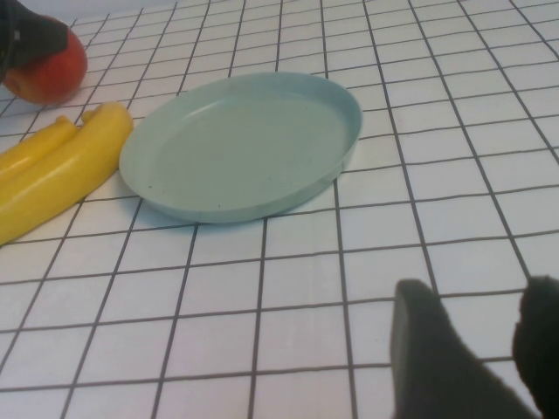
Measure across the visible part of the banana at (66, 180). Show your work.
Physical size ≈ 4.0 cm
Opposite edges: (45, 156), (81, 197)
Size in the image = √((81 - 45)² + (197 - 156)²) = 55 px
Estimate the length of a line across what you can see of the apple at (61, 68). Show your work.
Physical size ≈ 7.6 cm
Opposite edges: (21, 97), (85, 52)
Size in the image = √((85 - 21)² + (97 - 52)²) = 78 px
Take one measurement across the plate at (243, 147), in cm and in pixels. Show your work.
Physical size ≈ 18.9 cm
Opposite edges: (123, 178), (361, 118)
Size in the image = √((361 - 123)² + (178 - 118)²) = 245 px
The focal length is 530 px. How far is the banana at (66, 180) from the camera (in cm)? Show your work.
Distance = focal length · physical size / size in the image = 530 · 4.0 / 55 = 38.5 cm
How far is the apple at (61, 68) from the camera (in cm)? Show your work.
Distance = focal length · physical size / size in the image = 530 · 7.6 / 78 = 51.6 cm
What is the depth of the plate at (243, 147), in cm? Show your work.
Distance = focal length · physical size / size in the image = 530 · 18.9 / 245 = 40.9 cm
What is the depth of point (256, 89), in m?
0.493
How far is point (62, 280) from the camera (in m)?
0.356
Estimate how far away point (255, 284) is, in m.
0.322
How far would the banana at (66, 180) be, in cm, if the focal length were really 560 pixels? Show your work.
Distance = focal length · physical size / size in the image = 560 · 4.0 / 55 = 40.7 cm
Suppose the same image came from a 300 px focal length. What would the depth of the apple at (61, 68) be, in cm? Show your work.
Distance = focal length · physical size / size in the image = 300 · 7.6 / 78 = 29.2 cm
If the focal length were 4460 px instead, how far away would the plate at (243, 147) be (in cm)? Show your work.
Distance = focal length · physical size / size in the image = 4460 · 18.9 / 245 = 344.1 cm
